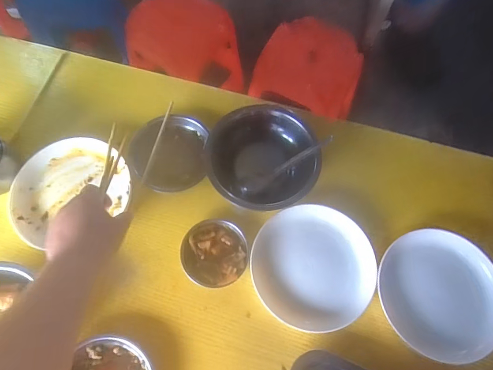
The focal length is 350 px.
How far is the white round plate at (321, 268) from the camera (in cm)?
49.0
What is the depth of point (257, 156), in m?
0.487
